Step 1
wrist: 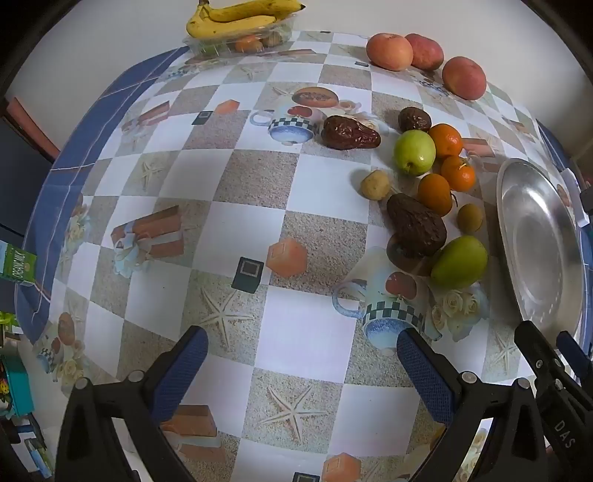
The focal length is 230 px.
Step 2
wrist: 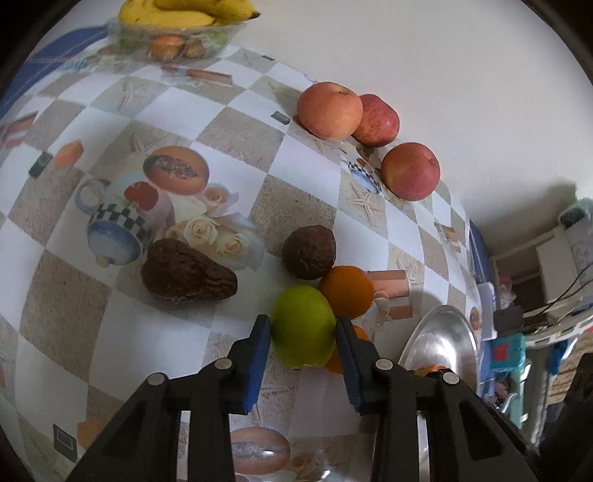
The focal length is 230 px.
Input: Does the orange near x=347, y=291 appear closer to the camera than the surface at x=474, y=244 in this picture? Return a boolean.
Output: True
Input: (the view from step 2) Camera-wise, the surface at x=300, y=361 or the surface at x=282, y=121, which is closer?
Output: The surface at x=300, y=361
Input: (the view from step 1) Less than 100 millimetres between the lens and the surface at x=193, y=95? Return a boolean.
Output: False
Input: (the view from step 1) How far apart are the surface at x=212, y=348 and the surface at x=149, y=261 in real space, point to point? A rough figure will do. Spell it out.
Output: One hundred millimetres
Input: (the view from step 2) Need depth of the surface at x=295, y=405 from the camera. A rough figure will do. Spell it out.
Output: One hundred thirty-four millimetres
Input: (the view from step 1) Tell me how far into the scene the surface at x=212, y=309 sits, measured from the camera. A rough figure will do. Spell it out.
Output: One hundred sixty-four millimetres
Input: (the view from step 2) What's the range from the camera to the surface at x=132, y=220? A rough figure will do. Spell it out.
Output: One hundred sixteen millimetres
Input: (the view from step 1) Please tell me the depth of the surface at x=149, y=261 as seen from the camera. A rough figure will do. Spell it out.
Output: One hundred seventy-five millimetres
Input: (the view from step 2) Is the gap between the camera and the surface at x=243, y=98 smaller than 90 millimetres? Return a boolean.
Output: False
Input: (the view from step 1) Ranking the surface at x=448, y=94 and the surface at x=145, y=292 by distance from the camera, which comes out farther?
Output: The surface at x=448, y=94
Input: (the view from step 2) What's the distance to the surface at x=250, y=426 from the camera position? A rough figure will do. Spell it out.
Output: One hundred fifteen millimetres
